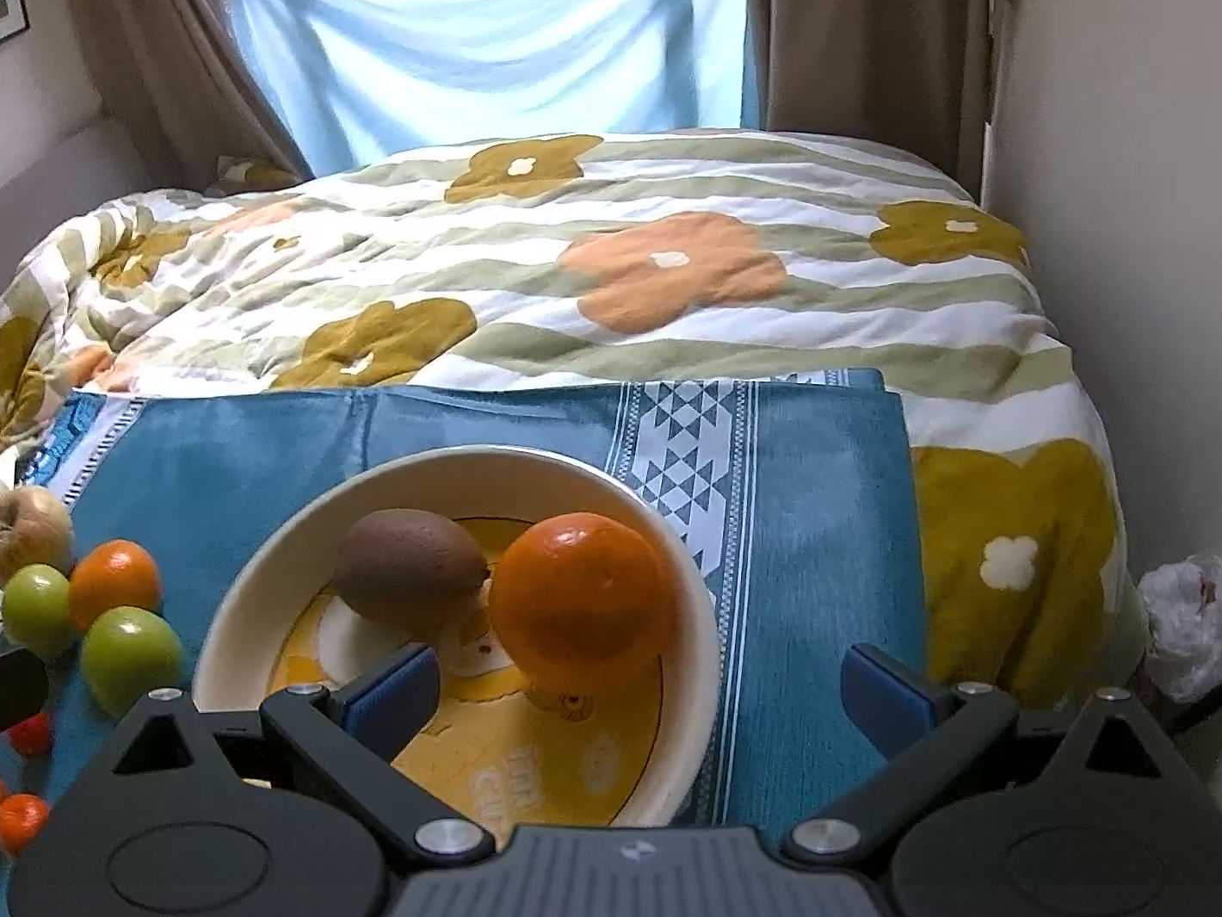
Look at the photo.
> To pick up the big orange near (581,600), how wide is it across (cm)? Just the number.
6.1
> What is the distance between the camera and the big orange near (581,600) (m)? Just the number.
0.200
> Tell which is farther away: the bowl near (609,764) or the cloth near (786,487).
cloth
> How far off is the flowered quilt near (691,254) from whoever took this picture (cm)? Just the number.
78.9
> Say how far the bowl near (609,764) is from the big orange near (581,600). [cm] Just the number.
5.9
